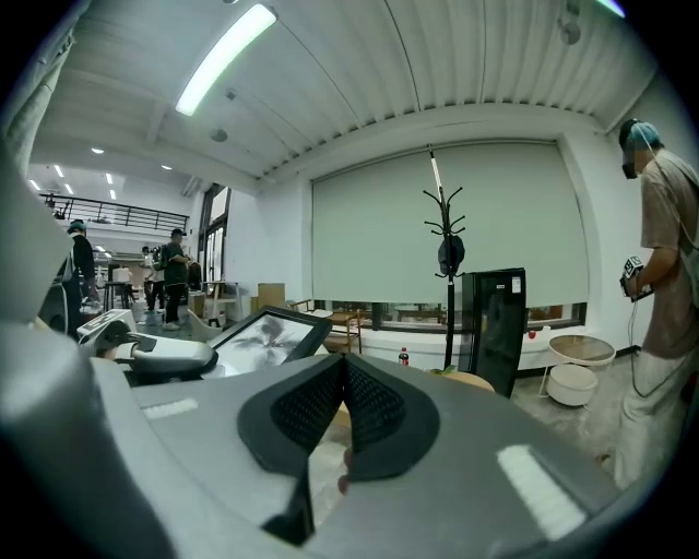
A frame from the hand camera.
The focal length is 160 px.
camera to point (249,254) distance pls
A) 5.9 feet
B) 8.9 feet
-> B)
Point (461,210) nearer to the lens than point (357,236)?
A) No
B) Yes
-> B)
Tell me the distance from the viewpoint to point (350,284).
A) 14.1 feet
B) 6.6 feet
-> B)
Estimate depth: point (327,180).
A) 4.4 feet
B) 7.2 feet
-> B)
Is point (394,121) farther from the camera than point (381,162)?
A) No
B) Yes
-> A)
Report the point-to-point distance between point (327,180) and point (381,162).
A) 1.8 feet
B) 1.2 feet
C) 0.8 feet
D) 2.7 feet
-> D)
